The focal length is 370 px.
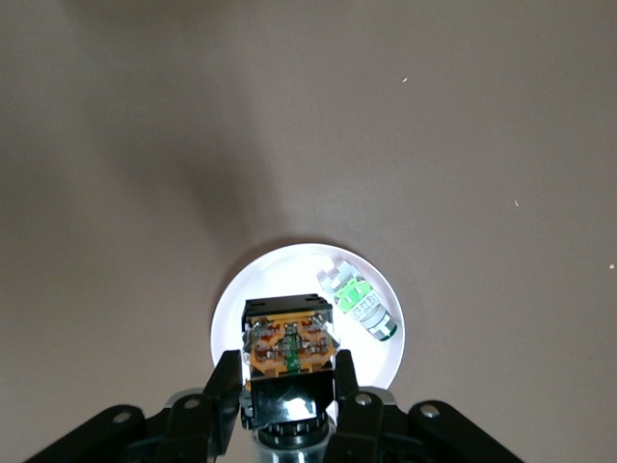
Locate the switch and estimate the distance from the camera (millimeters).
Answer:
(290, 348), 138 millimeters

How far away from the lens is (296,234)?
36.0 centimetres

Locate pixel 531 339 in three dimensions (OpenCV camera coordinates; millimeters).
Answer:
(234, 112, 392)

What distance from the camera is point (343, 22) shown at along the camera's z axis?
34.4 centimetres

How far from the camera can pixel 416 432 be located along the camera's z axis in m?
0.103

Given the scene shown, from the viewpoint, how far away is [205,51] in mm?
336

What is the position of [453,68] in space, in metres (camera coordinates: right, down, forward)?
(0.137, -0.159, 0.356)

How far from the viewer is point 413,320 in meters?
0.379

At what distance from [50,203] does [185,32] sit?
7.80 inches

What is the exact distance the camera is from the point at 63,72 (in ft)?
1.077

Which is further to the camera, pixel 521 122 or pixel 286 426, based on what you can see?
pixel 521 122

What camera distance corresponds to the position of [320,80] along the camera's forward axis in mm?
347

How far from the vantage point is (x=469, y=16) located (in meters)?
0.353

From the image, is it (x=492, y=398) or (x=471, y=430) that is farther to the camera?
(x=492, y=398)

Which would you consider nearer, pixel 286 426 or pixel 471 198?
pixel 286 426

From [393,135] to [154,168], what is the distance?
227 mm

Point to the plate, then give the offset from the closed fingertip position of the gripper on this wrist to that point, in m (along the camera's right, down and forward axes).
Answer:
(235,300), offset (-0.060, 0.004, 0.190)

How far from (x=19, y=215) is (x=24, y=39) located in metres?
0.155

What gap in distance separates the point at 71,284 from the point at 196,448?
32.6 cm
